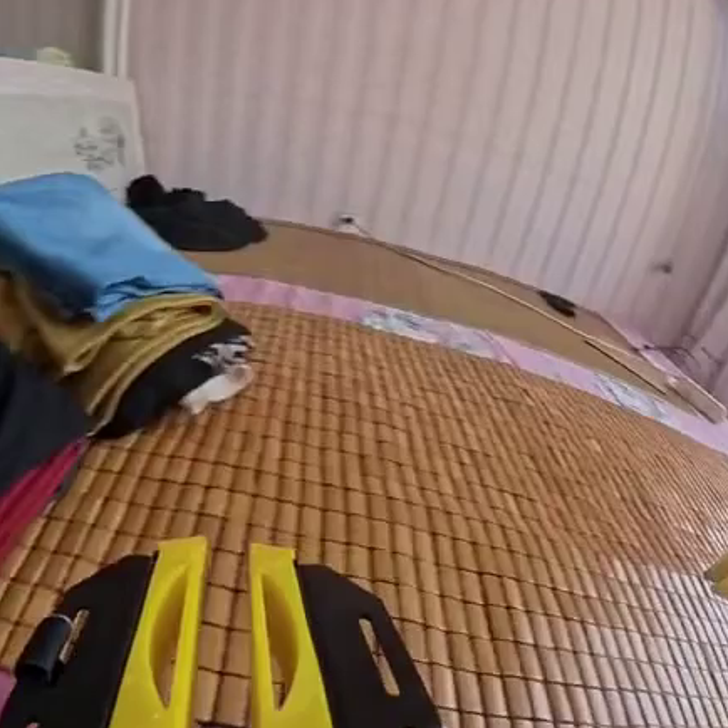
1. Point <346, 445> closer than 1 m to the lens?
yes
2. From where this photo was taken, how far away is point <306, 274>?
1.50 m
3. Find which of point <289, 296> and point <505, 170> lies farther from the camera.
point <505, 170>
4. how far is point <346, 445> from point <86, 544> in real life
0.39 m
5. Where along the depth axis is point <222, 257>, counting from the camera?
1.51 m
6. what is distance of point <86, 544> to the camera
0.40 m
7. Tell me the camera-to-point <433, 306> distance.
1.52 m
